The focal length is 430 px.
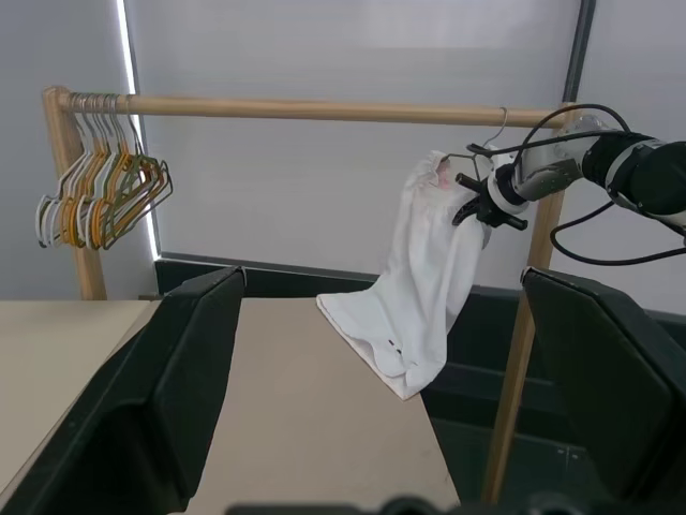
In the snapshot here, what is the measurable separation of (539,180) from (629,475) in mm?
442

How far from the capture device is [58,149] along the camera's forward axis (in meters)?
0.61

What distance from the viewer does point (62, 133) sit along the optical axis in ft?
1.98

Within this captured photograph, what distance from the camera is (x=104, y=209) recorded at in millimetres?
564

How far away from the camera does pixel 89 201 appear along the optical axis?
565mm

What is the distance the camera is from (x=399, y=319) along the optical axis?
0.63m

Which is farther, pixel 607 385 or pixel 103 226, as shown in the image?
pixel 103 226

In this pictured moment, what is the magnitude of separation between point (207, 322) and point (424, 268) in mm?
550

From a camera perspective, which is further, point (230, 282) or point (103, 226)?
point (103, 226)

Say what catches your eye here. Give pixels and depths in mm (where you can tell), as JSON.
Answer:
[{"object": "wire hanger", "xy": [501, 129]}, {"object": "shorts", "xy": [424, 290], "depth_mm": 601}]

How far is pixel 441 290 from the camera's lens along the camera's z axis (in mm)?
579

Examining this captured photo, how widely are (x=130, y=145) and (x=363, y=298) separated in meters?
0.43

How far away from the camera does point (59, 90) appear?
58.9 cm

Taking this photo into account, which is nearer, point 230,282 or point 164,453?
point 164,453

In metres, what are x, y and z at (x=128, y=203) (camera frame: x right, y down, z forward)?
(-0.309, -0.080, 0.624)

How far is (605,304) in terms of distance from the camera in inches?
2.98

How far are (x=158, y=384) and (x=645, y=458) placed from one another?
0.249 ft

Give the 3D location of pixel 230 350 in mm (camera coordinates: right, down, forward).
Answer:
(-24, 21, 95)
